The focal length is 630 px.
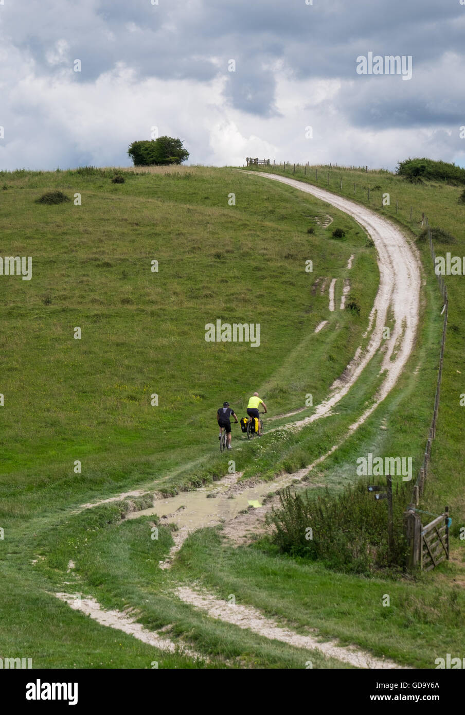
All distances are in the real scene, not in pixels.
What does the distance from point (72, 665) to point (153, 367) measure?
1270 inches

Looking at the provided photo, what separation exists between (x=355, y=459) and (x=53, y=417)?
53.7 feet

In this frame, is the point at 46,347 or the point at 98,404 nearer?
the point at 98,404

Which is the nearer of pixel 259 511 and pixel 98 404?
pixel 259 511

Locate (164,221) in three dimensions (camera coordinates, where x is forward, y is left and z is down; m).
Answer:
(73.31, 7.82, -15.68)

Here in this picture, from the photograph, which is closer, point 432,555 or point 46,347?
point 432,555

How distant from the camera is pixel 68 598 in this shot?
1537cm

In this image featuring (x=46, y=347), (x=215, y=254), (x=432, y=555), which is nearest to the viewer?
(x=432, y=555)

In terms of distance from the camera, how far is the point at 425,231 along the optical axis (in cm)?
7119

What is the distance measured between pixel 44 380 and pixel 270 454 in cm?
1747

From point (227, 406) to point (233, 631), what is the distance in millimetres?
17005

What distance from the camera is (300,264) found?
63531mm

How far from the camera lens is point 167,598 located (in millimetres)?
15297

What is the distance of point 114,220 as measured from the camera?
7344 centimetres

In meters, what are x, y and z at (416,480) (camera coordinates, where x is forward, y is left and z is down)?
(24.08, -6.99, 4.66)

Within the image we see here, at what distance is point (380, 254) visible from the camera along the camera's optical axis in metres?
67.1

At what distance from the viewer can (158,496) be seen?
24.4 m

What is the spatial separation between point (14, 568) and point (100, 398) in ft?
66.8

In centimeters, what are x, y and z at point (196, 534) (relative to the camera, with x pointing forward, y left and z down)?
(2039, 115, 568)

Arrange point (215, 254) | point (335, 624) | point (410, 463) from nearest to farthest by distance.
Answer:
point (335, 624) → point (410, 463) → point (215, 254)

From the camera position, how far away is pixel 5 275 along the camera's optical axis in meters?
61.1

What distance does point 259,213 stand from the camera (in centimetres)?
7812

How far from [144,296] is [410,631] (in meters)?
45.2
